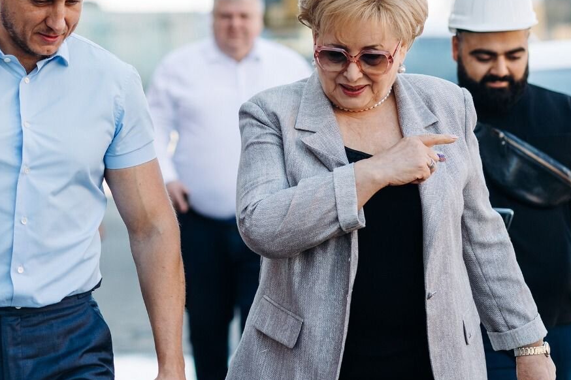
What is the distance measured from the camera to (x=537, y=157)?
394 cm

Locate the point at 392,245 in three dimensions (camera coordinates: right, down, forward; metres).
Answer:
(0.22, 0.12, 2.99)

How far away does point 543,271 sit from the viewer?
3.96 m

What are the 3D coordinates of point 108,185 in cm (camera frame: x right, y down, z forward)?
(-40, -1, 318)

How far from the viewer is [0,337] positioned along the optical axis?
9.93 feet

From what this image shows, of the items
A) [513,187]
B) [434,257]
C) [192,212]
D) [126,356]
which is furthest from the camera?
[126,356]

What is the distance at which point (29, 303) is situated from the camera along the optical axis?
3044 millimetres

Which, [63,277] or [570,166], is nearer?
[63,277]

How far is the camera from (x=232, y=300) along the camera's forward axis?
656 cm

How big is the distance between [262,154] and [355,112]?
0.22 m

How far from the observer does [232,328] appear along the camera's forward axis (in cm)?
924

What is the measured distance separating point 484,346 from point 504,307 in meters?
0.63

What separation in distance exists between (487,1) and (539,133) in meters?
0.39

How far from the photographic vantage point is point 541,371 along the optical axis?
327 centimetres

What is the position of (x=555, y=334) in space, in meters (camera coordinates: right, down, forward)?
(0.76, 0.41, 4.04)

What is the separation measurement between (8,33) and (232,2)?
3.64m

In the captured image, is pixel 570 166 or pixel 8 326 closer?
pixel 8 326

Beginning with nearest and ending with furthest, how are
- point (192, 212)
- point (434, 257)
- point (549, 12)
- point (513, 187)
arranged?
point (434, 257)
point (513, 187)
point (192, 212)
point (549, 12)

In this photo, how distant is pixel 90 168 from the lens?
10.3ft

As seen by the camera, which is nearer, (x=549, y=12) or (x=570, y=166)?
(x=570, y=166)

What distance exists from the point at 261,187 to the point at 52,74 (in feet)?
1.77

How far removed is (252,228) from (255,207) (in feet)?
0.16

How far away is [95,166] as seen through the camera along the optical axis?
10.3 feet
